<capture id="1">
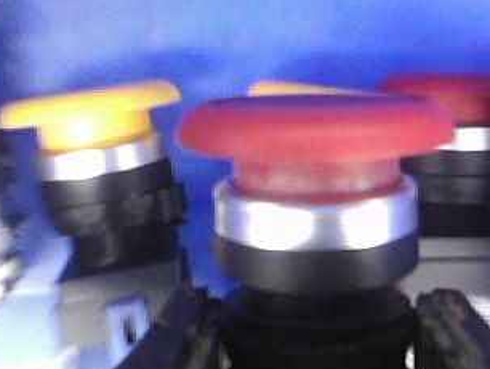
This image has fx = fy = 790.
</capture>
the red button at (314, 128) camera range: 101mm
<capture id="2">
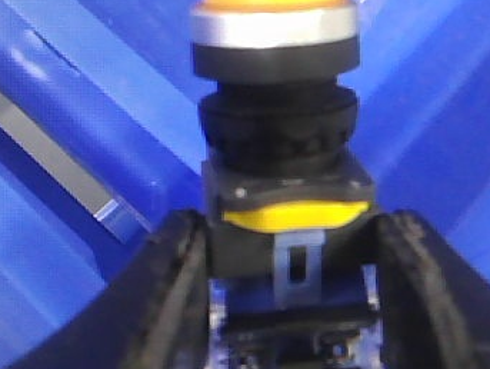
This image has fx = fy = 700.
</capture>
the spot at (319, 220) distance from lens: 112mm
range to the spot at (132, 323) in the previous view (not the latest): 176mm
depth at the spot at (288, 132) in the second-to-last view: 101mm
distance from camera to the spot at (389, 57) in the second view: 409mm
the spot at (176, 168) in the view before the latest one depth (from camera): 208mm
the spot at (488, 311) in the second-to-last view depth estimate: 188mm
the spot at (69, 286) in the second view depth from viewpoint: 180mm
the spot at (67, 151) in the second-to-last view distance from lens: 177mm
